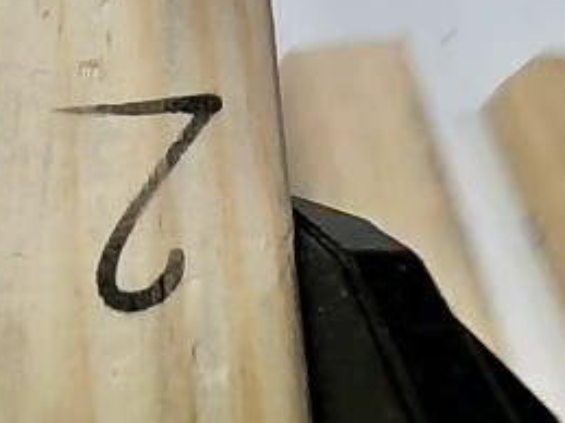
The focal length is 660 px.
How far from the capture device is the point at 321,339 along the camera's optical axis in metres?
0.080

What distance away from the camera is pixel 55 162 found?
0.252 feet

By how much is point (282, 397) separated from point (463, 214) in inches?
5.50

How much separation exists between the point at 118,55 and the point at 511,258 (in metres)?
0.149

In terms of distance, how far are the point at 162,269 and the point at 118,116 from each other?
20 millimetres

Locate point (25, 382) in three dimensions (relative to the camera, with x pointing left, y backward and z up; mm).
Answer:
(27, -69, -19)

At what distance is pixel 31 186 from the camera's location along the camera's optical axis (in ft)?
0.248

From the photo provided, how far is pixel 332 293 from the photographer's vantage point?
0.252 ft

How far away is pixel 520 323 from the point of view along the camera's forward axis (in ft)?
0.629

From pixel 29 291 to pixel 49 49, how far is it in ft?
0.105

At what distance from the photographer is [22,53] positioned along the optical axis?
0.267 feet

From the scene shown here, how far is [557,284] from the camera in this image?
19.8 centimetres

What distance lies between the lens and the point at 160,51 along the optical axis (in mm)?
82

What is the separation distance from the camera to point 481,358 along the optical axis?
0.070 meters

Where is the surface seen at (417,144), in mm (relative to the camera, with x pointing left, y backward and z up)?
(-33, -178, 17)

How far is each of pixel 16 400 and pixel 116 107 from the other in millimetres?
36

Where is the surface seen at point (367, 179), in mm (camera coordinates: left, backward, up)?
(-20, -168, 8)
